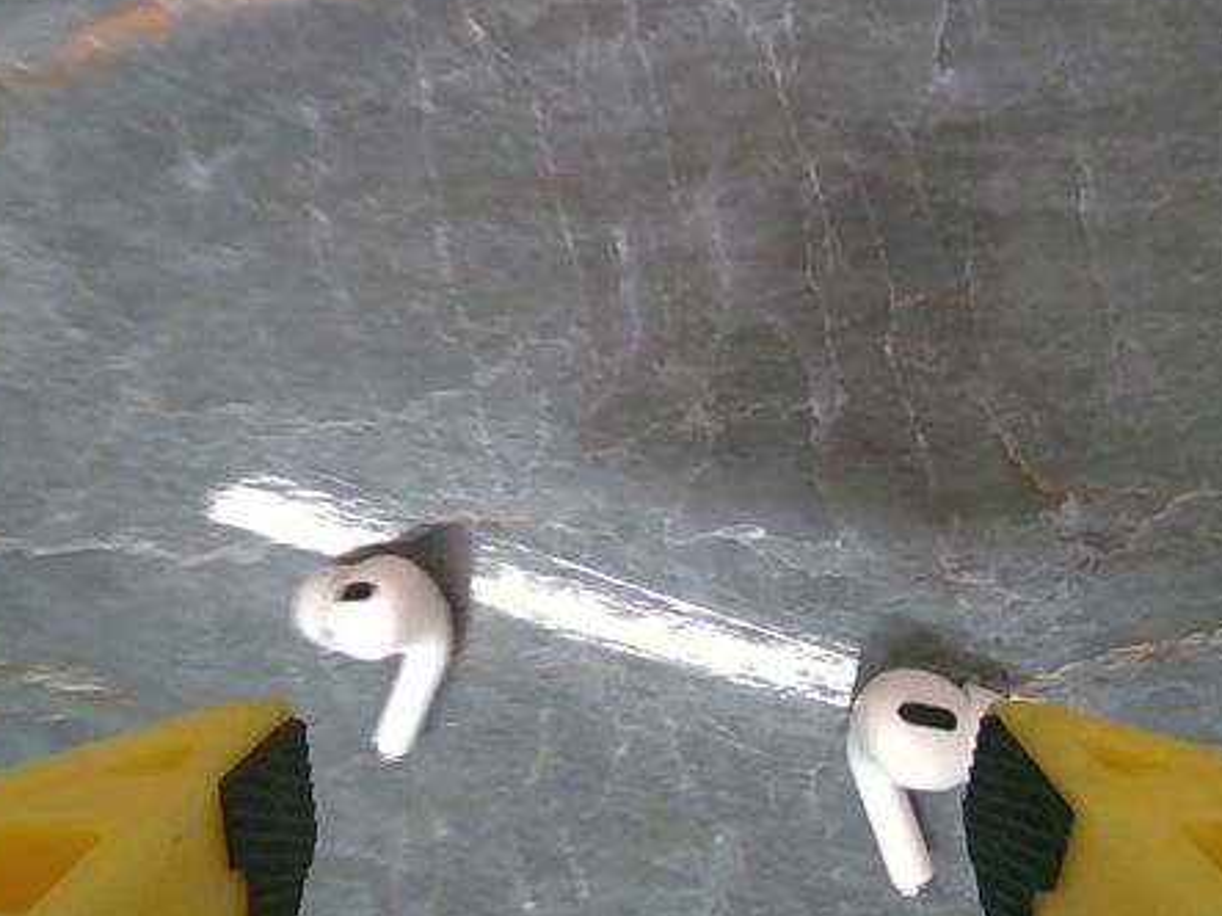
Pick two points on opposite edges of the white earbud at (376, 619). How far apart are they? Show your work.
Physical size ≈ 2.5 cm
Opposite edges: (343, 567), (431, 704)
Apparent size = √((431 − 343)² + (704 − 567)²) = 163 px
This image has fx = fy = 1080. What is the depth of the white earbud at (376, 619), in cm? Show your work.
Depth = focal length × physical size ÷ apparent size = 1080 × 2.5 ÷ 163 = 16.6 cm
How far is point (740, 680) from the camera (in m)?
0.156
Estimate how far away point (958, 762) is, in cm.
13.8
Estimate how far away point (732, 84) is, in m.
0.146
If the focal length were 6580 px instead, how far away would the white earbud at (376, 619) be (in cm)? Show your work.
Depth = focal length × physical size ÷ apparent size = 6580 × 2.5 ÷ 163 = 100.9 cm
